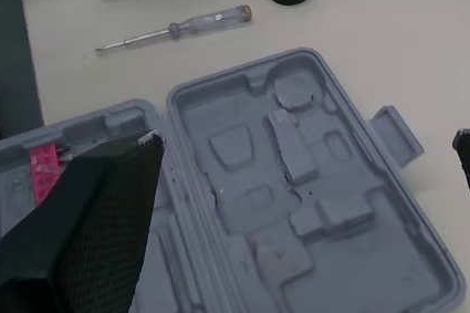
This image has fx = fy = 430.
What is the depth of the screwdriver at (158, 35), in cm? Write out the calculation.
Actual span ≈ 13.3 cm
Edges: (96, 51), (251, 12)
Span in the image = √((251 - 96)² + (51 - 12)²) = 160 px
Distance = focal length × actual span / span in the image = 430 × 13.3 / 160 = 35.7 cm
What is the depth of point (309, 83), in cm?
32.3
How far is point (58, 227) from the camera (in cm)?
6.0
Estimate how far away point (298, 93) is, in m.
0.317
